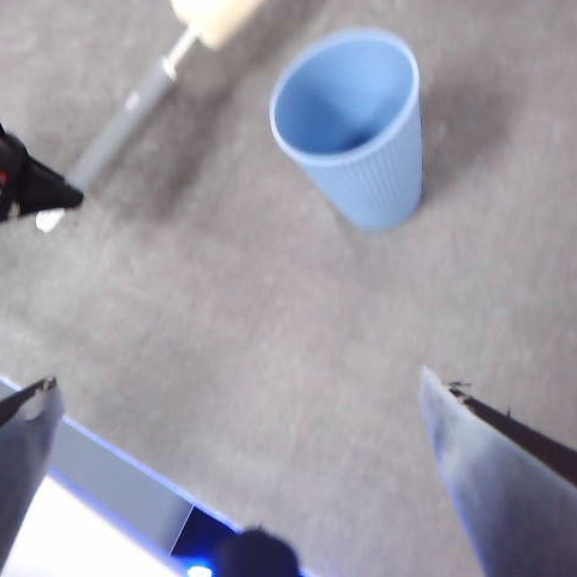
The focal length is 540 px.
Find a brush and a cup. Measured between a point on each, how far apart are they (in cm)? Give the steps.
Brush: at (134, 108), depth ≈ 52.6 cm
Cup: at (351, 125), depth ≈ 36.6 cm
Difference in the image plane ≈ 19.0 cm
Depth difference = 52.6 − 36.6 = 16.0 cm
Distance = √(difference in the image plane² + depth difference²) = √(19.0² + 16.0²) = 24.8 cm
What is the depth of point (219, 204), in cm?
44.4
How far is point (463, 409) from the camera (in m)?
0.113
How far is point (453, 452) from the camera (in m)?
0.116
